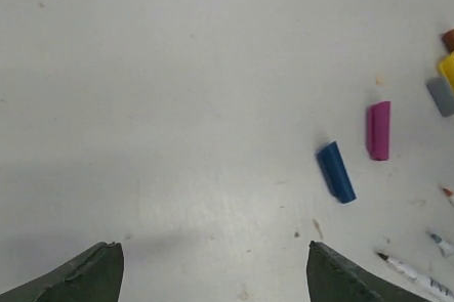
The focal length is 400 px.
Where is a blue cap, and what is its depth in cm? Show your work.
Pixel: (331, 164)
Edges: (324, 145), (345, 202)
Span in the image = sqrt((345 - 324)^2 + (202 - 145)^2) = 61 px
True span: about 4.1 cm
Depth = focal length * true span / span in the image = 400 * 4.1 / 61 = 26.9 cm
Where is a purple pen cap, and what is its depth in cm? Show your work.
Pixel: (379, 112)
Edges: (378, 103), (378, 160)
Span in the image = 160 - 103 = 57 px
True span: about 4.0 cm
Depth = focal length * true span / span in the image = 400 * 4.0 / 57 = 28.1 cm
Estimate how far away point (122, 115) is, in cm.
24.2
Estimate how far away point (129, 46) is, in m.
0.245
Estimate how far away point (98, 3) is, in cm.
24.2
